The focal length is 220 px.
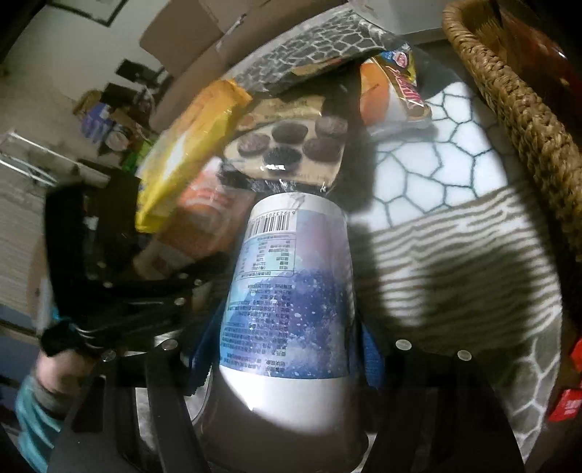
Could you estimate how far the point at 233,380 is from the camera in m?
0.07

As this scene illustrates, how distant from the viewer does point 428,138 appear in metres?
0.13

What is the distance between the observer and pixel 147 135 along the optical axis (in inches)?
44.71

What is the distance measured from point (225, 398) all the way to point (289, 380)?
26mm

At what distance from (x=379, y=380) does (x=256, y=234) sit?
3.09 inches

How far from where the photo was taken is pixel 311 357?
0.07 meters

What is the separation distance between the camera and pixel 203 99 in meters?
0.24

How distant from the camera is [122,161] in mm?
1565

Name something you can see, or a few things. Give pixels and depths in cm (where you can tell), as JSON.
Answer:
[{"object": "orange snack pack", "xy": [393, 91], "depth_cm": 11.0}, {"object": "teal sleeve", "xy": [32, 411]}, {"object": "wicker basket", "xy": [516, 108]}, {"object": "patterned cloth", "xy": [436, 153], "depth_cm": 12.0}]

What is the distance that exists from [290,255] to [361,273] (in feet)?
0.22

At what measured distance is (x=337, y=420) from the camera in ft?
0.20

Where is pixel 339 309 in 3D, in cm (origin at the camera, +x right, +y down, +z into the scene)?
(2.1, 2.7, 8.4)

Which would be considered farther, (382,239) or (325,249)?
(382,239)

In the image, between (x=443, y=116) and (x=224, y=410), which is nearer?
(x=224, y=410)

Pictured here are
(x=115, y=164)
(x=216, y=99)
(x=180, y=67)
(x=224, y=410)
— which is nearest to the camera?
(x=224, y=410)

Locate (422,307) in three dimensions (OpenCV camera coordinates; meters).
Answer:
(0.077, 0.037, 0.106)

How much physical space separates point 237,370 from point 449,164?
6.51 inches

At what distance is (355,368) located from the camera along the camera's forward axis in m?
0.08
